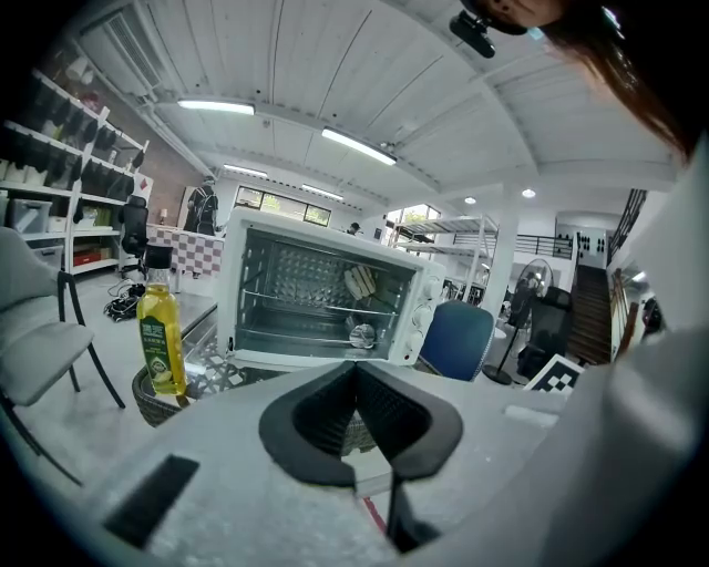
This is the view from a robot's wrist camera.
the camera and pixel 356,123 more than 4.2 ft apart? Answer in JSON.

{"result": true}

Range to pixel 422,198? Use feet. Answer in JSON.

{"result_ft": 11.9}

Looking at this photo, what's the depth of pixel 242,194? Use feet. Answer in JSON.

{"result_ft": 13.0}

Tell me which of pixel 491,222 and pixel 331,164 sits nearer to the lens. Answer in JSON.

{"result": "pixel 491,222"}

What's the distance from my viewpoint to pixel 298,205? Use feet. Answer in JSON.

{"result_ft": 14.9}

